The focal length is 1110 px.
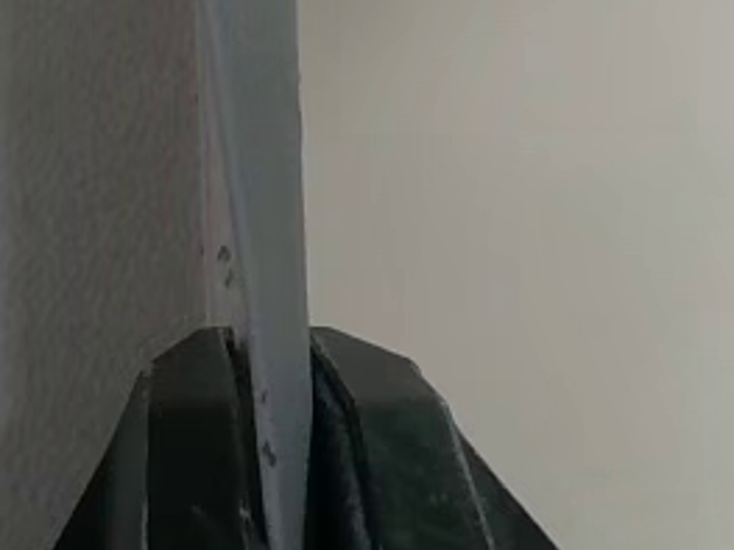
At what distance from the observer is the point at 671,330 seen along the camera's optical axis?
0.394 feet

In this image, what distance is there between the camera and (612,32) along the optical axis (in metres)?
0.129

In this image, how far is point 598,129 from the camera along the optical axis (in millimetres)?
126

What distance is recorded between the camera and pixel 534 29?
12.7 centimetres

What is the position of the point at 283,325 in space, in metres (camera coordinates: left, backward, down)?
(0.006, -0.082, 0.004)

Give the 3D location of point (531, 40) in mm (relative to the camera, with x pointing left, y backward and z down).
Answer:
(-18, -127, -26)

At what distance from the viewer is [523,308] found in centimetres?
11.7

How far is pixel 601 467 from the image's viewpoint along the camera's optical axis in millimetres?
114

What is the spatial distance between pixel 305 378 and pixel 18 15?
0.055 m

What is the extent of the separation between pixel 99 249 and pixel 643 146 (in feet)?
0.199

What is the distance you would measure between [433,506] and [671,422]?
0.179 ft

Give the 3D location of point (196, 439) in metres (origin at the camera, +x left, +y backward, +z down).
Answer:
(0.011, -0.071, 0.011)

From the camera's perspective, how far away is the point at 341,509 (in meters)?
0.069

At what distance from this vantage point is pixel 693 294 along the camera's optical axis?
12.2 cm

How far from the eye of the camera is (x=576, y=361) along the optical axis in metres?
0.117
